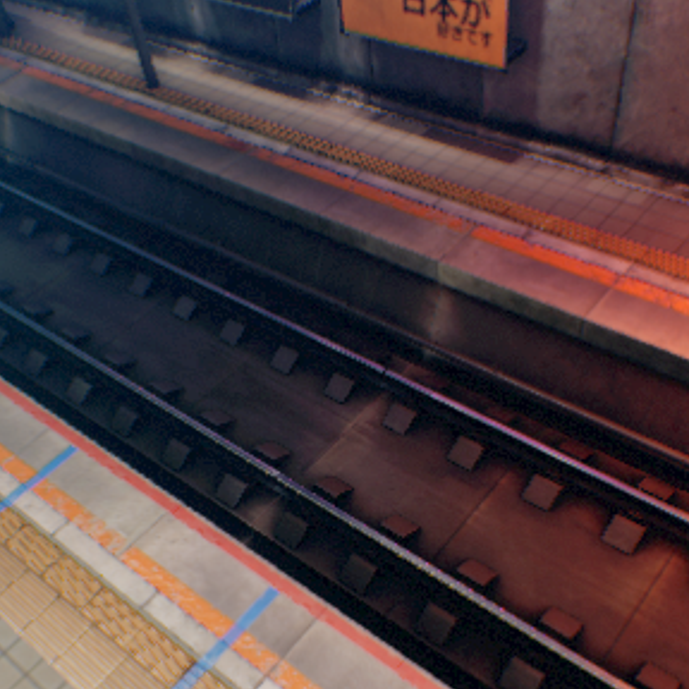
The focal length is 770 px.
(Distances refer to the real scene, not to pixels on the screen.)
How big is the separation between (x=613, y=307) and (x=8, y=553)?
703 cm

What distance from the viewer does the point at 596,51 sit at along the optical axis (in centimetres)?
1015

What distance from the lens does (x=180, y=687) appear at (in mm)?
6060

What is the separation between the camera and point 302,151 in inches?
482

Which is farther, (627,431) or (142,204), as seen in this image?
(142,204)

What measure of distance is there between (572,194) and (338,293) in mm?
3410

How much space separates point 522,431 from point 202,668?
4916mm

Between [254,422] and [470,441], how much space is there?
281cm

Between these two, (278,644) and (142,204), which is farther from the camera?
(142,204)

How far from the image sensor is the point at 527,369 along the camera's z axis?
9629mm

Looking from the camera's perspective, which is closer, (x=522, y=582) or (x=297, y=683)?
(x=297, y=683)

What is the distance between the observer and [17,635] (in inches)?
261

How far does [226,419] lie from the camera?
32.5 ft

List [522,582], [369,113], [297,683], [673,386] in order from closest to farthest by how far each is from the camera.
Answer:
1. [297,683]
2. [522,582]
3. [673,386]
4. [369,113]

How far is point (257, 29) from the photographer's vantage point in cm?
1392

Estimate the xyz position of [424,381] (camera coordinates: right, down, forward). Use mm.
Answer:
(1032, 536, 9893)

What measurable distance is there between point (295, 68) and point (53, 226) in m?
4.94

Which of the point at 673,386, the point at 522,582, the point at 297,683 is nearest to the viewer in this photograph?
the point at 297,683

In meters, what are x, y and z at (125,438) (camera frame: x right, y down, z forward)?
(-2.87, 1.29, 9.98)

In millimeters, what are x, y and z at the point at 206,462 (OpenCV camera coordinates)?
(-1728, 1532, 9516)

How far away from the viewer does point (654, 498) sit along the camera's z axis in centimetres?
793

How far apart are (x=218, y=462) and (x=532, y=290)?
14.3 ft

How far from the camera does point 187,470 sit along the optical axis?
946cm
